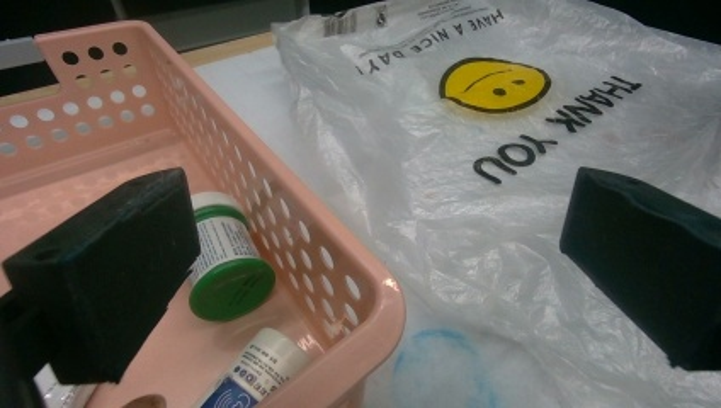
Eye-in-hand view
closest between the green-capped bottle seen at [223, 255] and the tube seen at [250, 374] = tube
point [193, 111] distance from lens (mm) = 216
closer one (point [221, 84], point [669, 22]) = point [221, 84]
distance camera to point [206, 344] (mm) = 173
